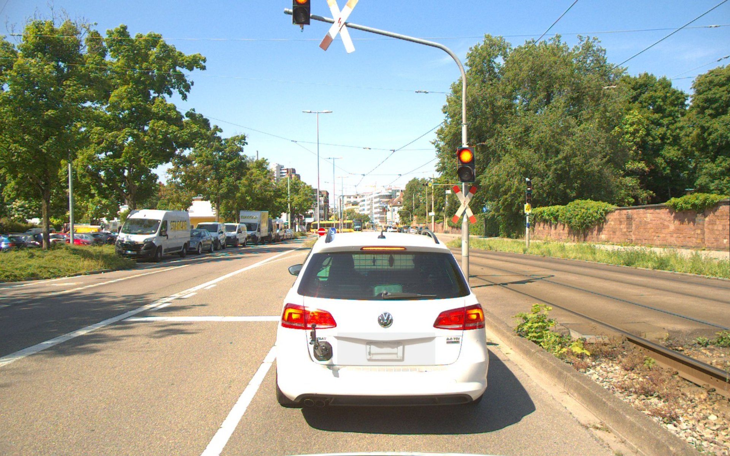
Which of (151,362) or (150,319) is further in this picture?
(150,319)

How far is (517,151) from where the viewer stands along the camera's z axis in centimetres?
5108

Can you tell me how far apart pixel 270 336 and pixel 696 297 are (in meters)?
7.80

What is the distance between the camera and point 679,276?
1558 centimetres

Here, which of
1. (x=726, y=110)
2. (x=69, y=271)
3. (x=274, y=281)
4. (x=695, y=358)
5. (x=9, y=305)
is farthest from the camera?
(x=726, y=110)

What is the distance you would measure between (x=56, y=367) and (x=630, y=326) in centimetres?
708

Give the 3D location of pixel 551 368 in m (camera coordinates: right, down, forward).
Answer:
(1.88, 1.43, 6.39)

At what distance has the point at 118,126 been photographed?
33824mm

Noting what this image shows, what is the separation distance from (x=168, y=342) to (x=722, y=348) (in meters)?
7.06

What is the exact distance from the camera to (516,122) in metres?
54.4

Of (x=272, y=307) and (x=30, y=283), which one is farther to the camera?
(x=30, y=283)

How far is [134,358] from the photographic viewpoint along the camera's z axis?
7.15 m

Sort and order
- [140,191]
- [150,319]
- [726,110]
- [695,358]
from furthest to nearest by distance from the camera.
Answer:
[726,110]
[140,191]
[150,319]
[695,358]

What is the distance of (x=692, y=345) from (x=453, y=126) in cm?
5180

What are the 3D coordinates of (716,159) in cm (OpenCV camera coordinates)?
(4422, -795, 7859)

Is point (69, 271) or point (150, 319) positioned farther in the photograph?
point (69, 271)

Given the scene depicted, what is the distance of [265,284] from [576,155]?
39365mm

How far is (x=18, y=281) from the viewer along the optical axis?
20.1 metres

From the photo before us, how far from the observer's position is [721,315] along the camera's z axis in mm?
8969

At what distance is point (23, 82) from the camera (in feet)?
73.8

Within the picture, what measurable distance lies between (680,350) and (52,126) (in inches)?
922

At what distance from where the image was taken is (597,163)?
50194mm

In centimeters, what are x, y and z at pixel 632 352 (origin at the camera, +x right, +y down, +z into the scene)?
(302, 141, 709)
